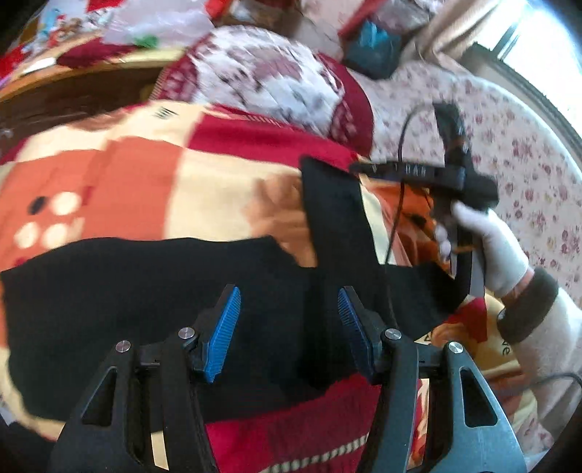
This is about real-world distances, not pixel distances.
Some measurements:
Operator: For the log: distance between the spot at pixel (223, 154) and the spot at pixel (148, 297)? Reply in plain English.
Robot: Around 8.0in, point to point.
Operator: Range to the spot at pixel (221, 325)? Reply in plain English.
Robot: I'd say 3.4in.
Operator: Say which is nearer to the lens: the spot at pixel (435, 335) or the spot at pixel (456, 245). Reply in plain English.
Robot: The spot at pixel (456, 245) is closer to the camera.
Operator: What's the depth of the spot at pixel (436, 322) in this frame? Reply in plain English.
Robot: Approximately 9.9in.
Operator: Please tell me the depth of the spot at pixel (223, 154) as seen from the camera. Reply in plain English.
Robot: Roughly 10.5in from the viewpoint.
